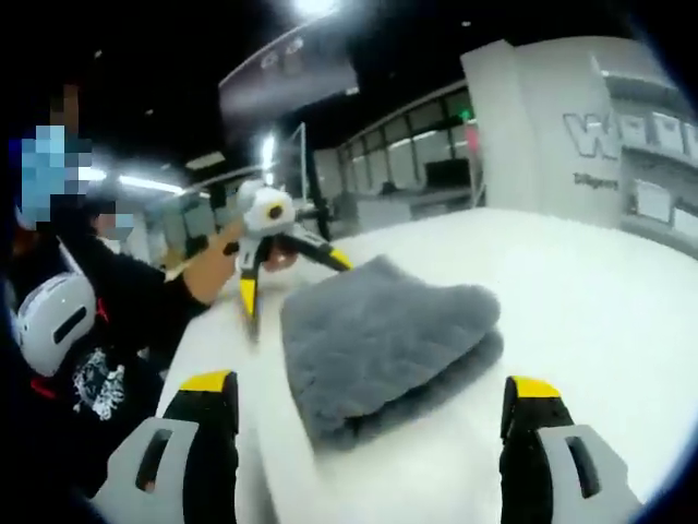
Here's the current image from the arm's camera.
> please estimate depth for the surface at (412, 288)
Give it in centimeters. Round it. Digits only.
20
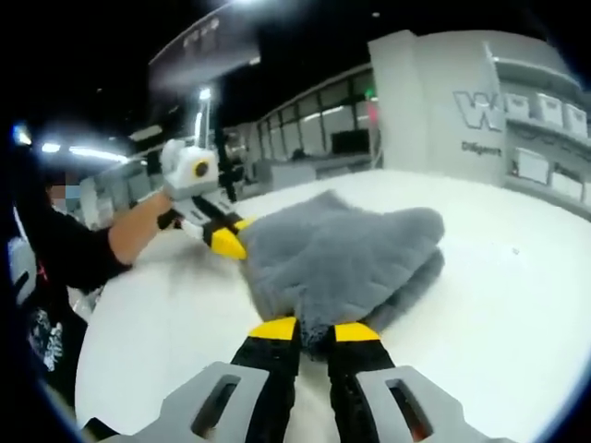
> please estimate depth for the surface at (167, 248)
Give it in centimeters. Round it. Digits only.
35
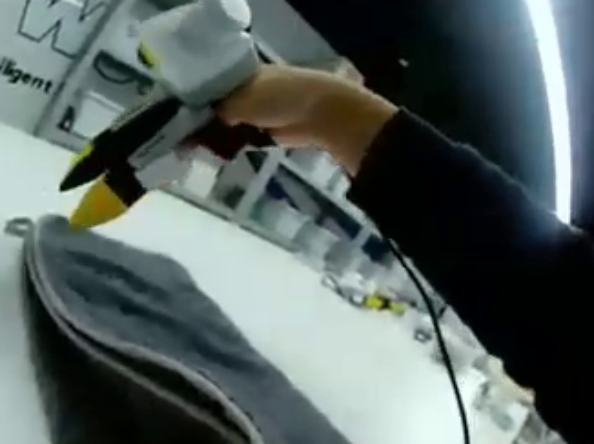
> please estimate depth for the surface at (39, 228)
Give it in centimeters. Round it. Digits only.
27
